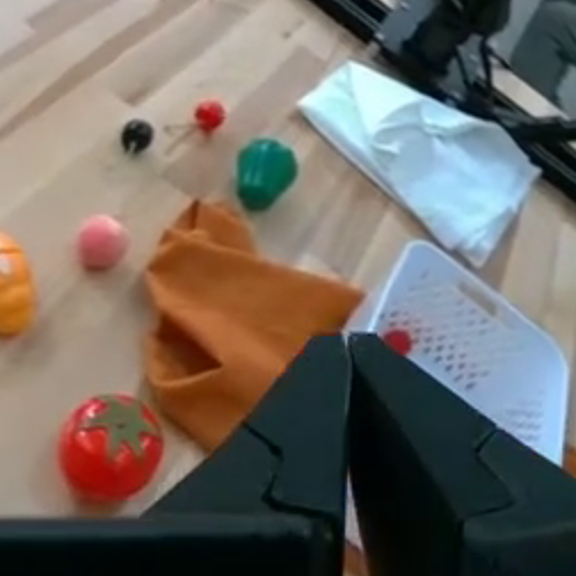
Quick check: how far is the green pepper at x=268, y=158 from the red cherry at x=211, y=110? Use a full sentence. From the green pepper at x=268, y=158 to the red cherry at x=211, y=110 it is 7.7 centimetres.
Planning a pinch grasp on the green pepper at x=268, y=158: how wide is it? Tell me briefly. The green pepper at x=268, y=158 is roughly 5.4 centimetres across.
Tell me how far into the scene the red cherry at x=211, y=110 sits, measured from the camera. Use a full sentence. The red cherry at x=211, y=110 appears at a camera distance of 61.8 centimetres.
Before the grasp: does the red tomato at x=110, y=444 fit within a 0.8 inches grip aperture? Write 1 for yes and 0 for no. 0
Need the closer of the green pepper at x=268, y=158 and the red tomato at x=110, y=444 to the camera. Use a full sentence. For the green pepper at x=268, y=158 versus the red tomato at x=110, y=444, closer to the camera is the red tomato.
